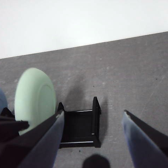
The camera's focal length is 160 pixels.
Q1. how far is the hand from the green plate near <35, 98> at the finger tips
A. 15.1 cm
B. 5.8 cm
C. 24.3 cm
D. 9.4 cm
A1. C

